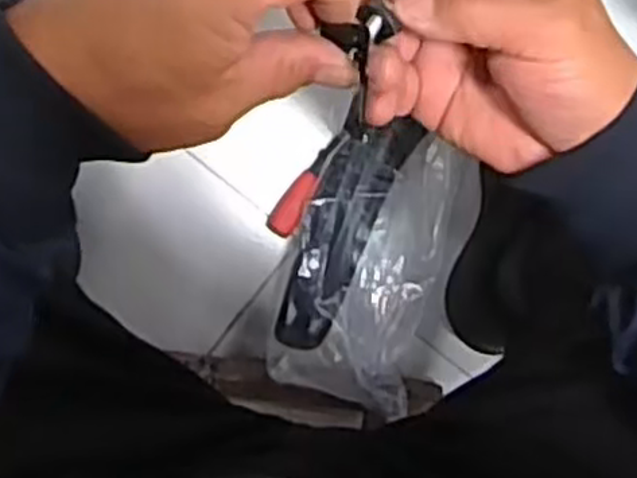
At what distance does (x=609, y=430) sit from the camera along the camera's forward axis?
1.596 feet

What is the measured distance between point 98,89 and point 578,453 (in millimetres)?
322

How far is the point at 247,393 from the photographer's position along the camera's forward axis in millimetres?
892

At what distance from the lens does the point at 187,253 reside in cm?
89.0

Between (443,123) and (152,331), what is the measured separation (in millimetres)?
551

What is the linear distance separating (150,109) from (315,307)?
1.825 feet

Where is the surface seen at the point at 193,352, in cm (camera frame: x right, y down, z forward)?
(-11.5, 10.1, 88.9)

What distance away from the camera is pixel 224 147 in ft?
2.903

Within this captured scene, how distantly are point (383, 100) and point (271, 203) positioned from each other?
1.782 feet

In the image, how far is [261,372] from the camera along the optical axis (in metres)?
0.893

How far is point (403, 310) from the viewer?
34.40 inches

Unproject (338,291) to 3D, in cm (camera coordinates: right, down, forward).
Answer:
(2.0, 4.5, 86.2)

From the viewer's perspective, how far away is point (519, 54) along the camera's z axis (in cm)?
34.1

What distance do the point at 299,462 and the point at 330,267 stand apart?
0.336m

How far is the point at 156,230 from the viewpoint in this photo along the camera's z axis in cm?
88.6

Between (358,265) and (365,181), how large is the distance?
3.11 inches

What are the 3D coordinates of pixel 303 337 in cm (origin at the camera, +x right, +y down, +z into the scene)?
(-1.2, 8.6, 86.9)

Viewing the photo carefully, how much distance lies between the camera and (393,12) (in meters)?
0.353
